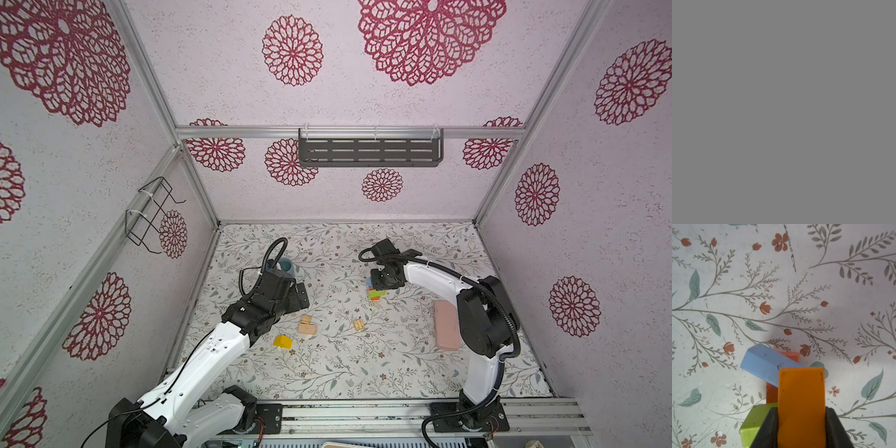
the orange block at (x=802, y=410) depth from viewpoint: 85 mm.
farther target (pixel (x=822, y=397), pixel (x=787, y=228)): Pixel (x=787, y=228).
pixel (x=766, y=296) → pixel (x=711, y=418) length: 135 mm.
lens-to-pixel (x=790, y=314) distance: 144 mm.
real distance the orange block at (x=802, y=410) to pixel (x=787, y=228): 147 mm.
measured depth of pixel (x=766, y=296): 146 mm.
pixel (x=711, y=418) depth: 168 mm.
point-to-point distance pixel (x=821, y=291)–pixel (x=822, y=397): 93 mm.
